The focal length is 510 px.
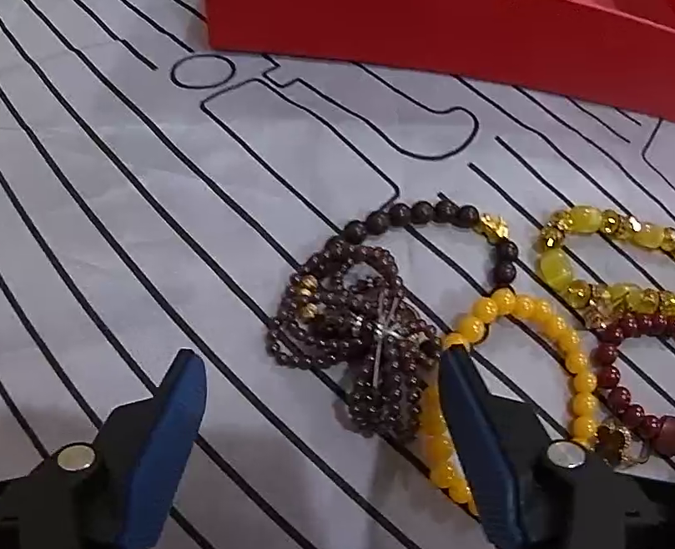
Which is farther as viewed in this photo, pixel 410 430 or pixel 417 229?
pixel 417 229

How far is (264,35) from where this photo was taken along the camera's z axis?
185mm

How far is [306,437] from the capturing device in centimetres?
13.3

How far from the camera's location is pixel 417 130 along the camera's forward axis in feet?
0.601

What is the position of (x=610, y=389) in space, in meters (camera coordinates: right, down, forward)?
(0.087, 0.038, 0.146)

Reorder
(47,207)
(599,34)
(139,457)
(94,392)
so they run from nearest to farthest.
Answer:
(139,457)
(94,392)
(47,207)
(599,34)

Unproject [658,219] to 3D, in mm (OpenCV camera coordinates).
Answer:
(133, -20, 182)

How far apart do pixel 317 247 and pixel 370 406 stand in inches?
2.07

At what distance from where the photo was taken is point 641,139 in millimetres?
201

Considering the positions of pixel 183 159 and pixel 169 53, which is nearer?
pixel 183 159

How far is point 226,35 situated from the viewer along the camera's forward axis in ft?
0.605

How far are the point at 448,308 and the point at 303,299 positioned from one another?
45mm

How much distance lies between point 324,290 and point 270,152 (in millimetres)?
56

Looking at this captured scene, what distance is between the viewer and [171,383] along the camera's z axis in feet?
0.324

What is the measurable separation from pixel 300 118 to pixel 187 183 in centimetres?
4.9

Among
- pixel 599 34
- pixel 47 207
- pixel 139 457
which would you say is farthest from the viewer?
pixel 599 34

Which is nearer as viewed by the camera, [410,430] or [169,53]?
[410,430]

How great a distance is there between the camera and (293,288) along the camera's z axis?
0.147 metres

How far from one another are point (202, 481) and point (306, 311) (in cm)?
5.6

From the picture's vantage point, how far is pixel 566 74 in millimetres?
192

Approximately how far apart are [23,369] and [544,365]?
0.156 meters

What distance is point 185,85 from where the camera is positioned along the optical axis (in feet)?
0.590

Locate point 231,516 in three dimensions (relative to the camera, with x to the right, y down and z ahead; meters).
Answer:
(-0.026, 0.063, 0.120)
